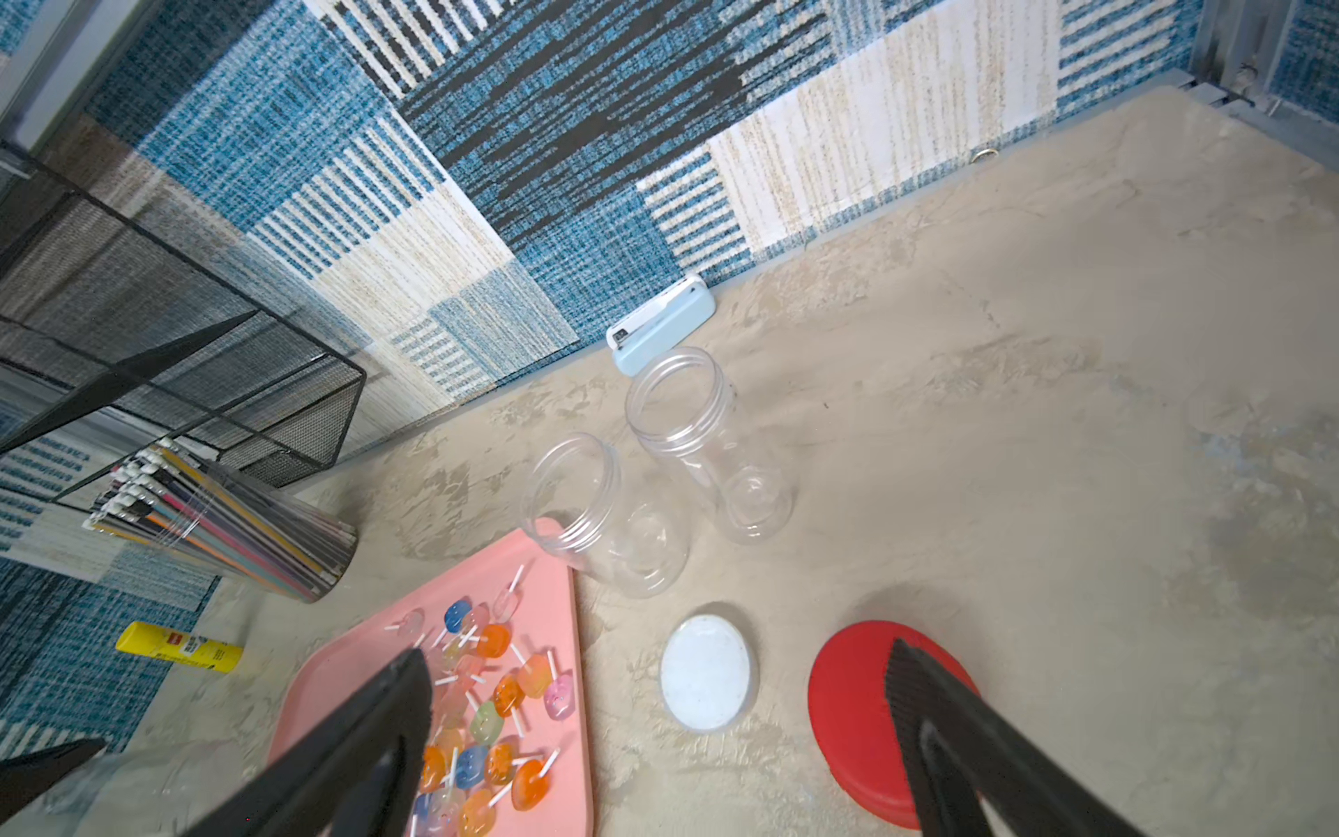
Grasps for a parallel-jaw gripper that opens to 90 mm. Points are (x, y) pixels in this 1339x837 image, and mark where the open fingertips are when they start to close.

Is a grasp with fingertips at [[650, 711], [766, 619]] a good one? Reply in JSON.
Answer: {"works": true}

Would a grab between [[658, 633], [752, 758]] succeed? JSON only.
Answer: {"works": false, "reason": "blocked"}

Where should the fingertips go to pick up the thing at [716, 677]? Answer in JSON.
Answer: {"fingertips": [[681, 751], [738, 605]]}

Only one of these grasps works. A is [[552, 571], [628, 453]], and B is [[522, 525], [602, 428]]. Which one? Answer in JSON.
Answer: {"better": "A", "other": "slips"}

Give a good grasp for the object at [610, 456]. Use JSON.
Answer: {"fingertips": [[547, 573], [636, 450]]}

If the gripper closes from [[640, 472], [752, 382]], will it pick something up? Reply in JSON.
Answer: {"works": true}

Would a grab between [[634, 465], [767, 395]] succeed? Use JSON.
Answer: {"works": true}

